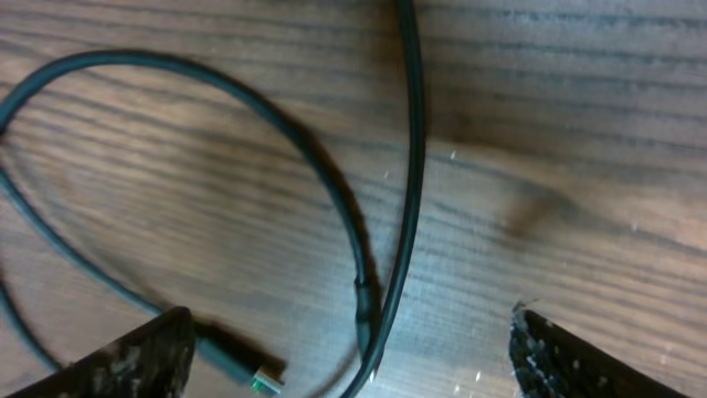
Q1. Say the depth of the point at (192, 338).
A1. I'd estimate 0.100m.

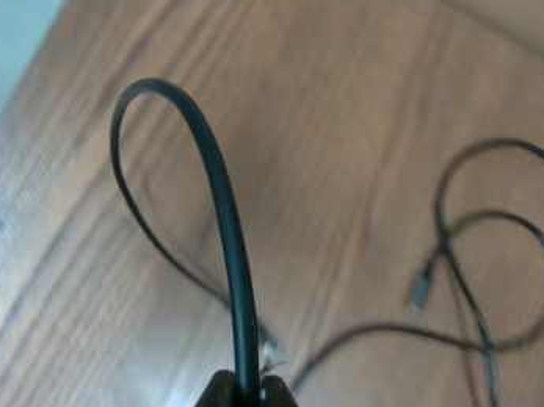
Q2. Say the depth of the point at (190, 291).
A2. I'd estimate 0.343m.

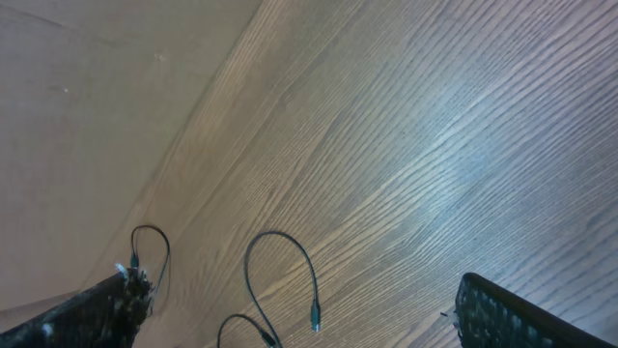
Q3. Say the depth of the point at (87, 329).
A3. I'd estimate 0.067m.

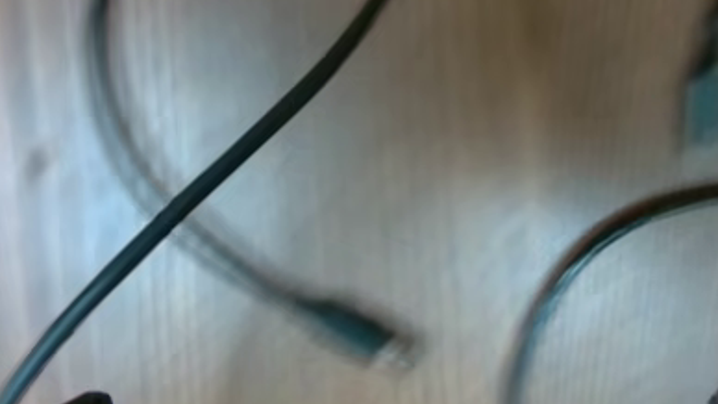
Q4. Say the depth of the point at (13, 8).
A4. I'd estimate 0.220m.

